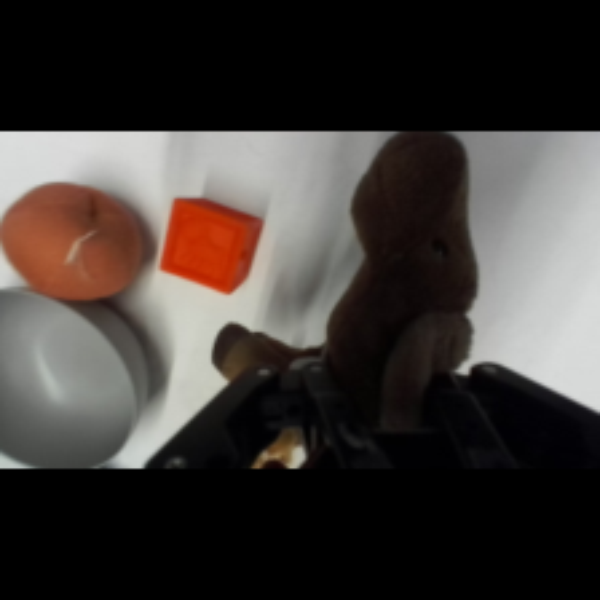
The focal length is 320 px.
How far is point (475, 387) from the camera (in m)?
0.116
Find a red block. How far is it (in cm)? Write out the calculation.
Location: (210, 245)
Edge pixels: (196, 283), (222, 207)
Span in pixels = sqrt((222 - 196)**2 + (283 - 207)**2) = 80 px
Actual span ~ 5.8 cm
Distance = focal length * actual span / span in pixels = 320 * 5.8 / 80 = 23.2 cm
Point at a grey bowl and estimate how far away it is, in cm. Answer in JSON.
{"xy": [73, 379], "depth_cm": 32.5}
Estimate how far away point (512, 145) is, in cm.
23.8
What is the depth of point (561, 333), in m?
0.273
